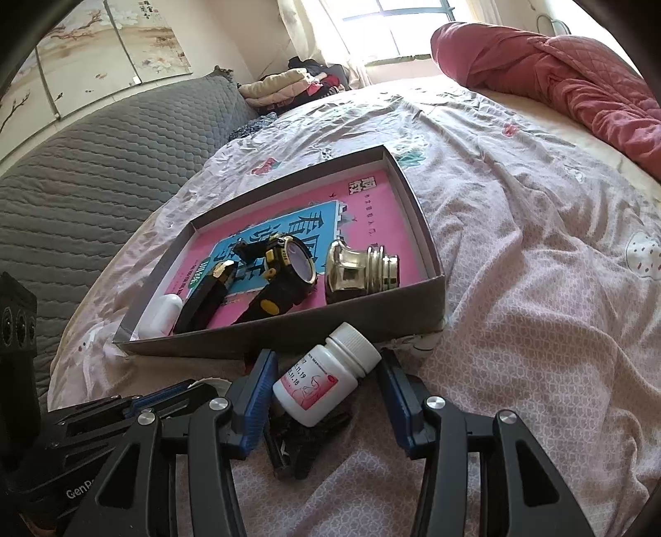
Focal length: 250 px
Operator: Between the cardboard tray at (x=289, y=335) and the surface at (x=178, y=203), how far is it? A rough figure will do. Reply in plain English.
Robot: As the crow flies, the surface at (x=178, y=203) to the cardboard tray at (x=289, y=335) is 65 centimeters.
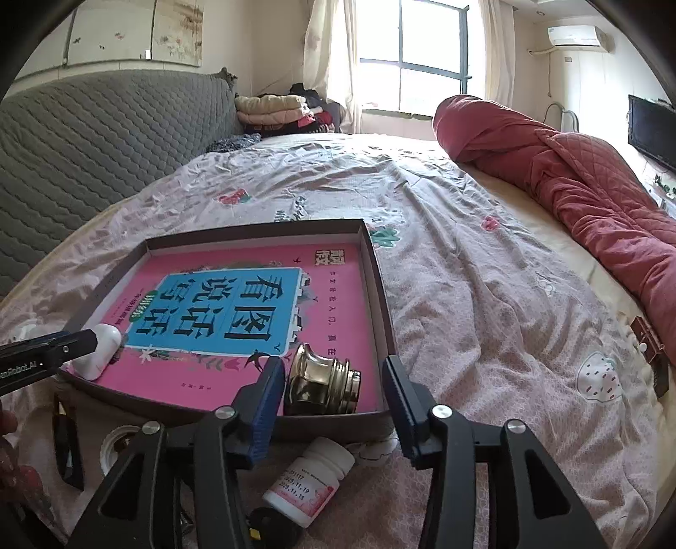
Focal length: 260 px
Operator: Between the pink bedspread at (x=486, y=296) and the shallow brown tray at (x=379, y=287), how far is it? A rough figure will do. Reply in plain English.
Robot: As the crow flies, the shallow brown tray at (x=379, y=287) to the pink bedspread at (x=486, y=296) is 12 centimeters.
